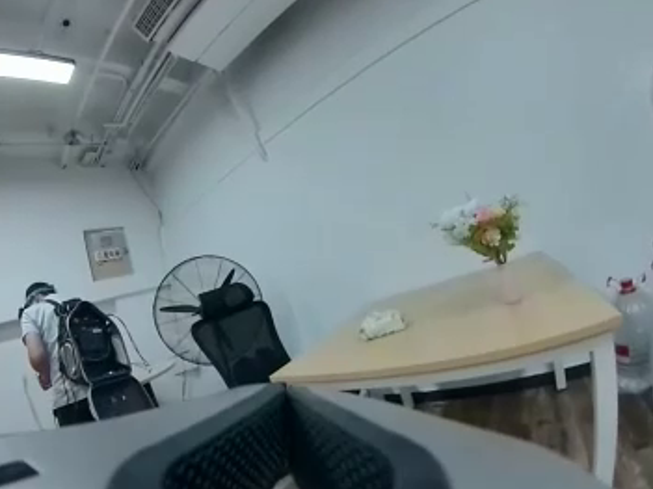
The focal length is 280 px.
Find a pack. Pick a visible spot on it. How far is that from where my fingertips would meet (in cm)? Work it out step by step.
Where the fingertips would meet: pixel (281, 383), depth ≈ 10.7 cm
Pack: pixel (380, 322), depth ≈ 96.1 cm
Forward = object depth − fingertip depth = 96.1 − 10.7 = 85.4 cm
Right of the fingertips ≈ 29.6 cm
Down from the fingertips ≈ 20.1 cm
Straight-line distance = √(forward² + right² + down²) = √(85.4² + 29.6² + 20.1²) = 92.6 cm
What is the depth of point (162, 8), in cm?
132.6
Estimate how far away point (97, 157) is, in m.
2.56
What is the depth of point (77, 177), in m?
2.51
